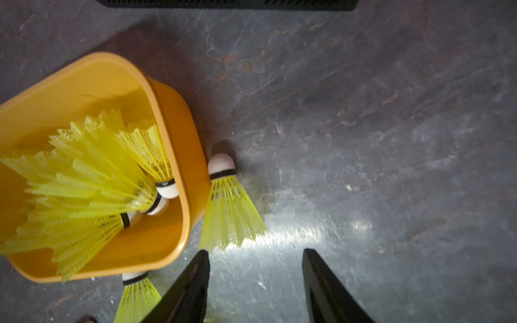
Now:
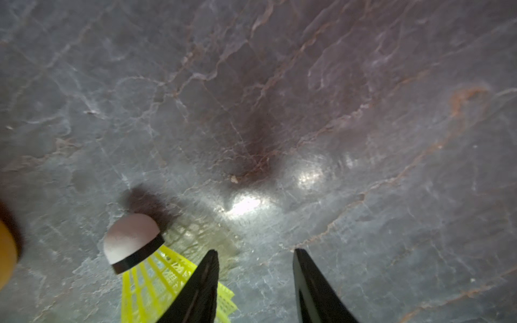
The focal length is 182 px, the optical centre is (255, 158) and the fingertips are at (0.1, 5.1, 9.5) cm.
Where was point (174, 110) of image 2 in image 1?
[324, 139]
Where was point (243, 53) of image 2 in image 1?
[374, 115]
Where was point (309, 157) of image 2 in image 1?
[405, 182]
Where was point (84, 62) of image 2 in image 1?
[284, 107]
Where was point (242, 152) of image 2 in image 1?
[359, 170]
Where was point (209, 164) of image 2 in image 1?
[335, 173]
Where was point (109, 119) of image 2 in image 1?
[285, 137]
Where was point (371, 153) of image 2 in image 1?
[454, 189]
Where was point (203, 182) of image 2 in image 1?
[327, 184]
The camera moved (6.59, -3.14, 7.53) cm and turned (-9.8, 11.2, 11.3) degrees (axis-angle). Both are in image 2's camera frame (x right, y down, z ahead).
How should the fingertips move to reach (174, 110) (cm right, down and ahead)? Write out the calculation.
In image 1: (324, 139)
Lens distortion: small
Without the rotation = (324, 139) rotated by (9.8, -11.2, -11.3) degrees = (280, 99)
Shift in x = 280 − 174 = 106 px
Pixels from centre = 280 − 255 = 25 px
Depth = (focal length × move right − pixels from centre × move ahead) ÷ shift = (182 × 6.59 − 25 × 7.53) ÷ 106 = (1199.38 − 188.25) ÷ 106 = 1011.13 ÷ 106 = 9.5 cm
Right of the camera ≈ -4.2 cm
Down from the camera ≈ -2.3 cm
Offset = (right, down, depth) − fingertips = (-4.2, -2.3, 9.5) − (0.1, 5.1, 9.5) = (-4.3, -7.4, 0.0) cm
Between the fingers? no
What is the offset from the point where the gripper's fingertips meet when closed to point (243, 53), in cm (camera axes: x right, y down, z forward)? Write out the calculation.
In image 1: (374, 115)
Lens distortion: small
Without the rotation = (374, 115) rotated by (9.8, -11.2, -11.3) degrees = (321, 68)
Shift in x = 321 − 243 = 78 px
Pixels from centre = 321 − 255 = 66 px
Depth = (focal length × move right − pixels from centre × move ahead) ÷ shift = (182 × 6.59 − 66 × 7.53) ÷ 78 = (1199.38 − 496.98) ÷ 78 = 702.4 ÷ 78 = 9.0 cm
Right of the camera ≈ -0.6 cm
Down from the camera ≈ -4.8 cm
Offset = (right, down, depth) − fingertips = (-0.6, -4.8, 9.0) − (0.1, 5.1, 9.5) = (-0.7, -9.9, -0.5) cm
Between the fingers? no
